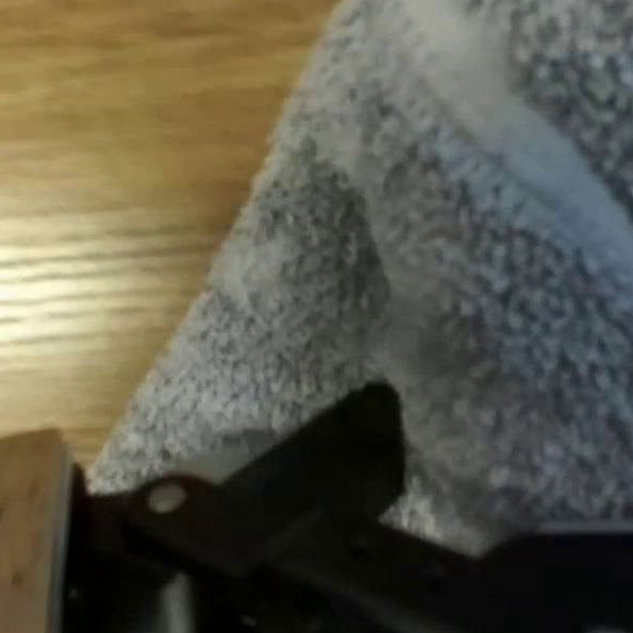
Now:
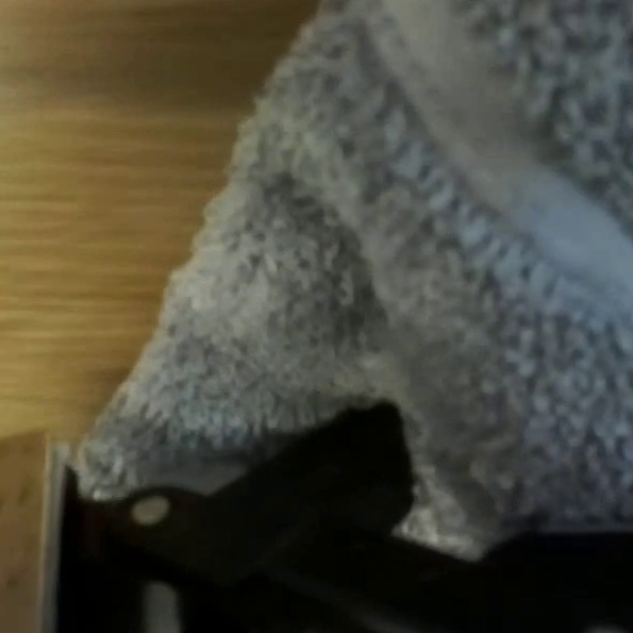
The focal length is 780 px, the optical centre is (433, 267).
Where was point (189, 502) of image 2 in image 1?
on the gripper
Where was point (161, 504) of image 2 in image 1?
on the gripper
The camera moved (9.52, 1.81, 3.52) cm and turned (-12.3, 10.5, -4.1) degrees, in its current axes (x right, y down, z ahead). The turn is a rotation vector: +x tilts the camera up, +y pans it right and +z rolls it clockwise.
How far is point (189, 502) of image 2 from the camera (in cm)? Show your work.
Same point in image 1: it moves with the camera, so can't triangulate
Estimated depth ≈ 9.9 cm
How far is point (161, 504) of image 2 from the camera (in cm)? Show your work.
Same point in image 1: it moves with the camera, so can't triangulate
Estimated depth ≈ 9.8 cm
